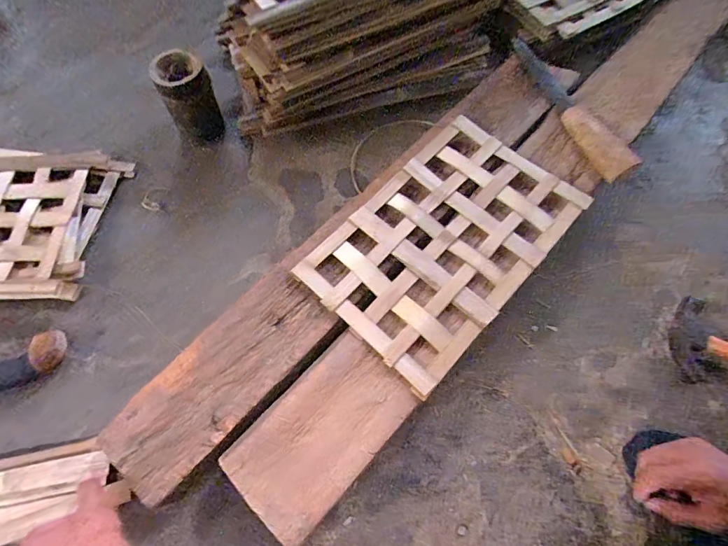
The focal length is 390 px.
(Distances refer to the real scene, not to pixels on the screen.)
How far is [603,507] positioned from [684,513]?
75 millimetres

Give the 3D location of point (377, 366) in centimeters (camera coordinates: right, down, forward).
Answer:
(1.6, 10.8, 45.2)

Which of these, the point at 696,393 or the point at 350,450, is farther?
the point at 696,393

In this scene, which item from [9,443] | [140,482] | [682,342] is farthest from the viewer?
[682,342]

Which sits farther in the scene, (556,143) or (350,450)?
(556,143)

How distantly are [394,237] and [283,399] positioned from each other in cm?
24.2

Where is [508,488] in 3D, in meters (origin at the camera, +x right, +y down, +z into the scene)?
(0.165, 0.246, 0.447)

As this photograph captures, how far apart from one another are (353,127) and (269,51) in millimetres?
169

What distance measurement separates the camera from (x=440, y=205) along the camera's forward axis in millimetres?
536

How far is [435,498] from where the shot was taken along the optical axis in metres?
0.45

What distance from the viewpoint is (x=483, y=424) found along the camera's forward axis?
0.47m

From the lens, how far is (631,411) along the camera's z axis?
484 millimetres

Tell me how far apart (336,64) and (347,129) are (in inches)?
3.94

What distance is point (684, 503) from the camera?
393 millimetres

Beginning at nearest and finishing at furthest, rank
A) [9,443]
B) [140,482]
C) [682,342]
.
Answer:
[140,482], [9,443], [682,342]

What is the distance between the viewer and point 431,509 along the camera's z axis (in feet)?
1.46

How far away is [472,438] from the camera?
468mm

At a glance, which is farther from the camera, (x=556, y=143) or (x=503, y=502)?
(x=556, y=143)

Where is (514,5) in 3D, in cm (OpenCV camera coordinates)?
(24.3, -43.3, 63.2)

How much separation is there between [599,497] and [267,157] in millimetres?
625

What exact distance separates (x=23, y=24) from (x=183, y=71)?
418 mm

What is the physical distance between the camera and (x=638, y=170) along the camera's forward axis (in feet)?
1.74

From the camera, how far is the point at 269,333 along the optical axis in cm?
47.7
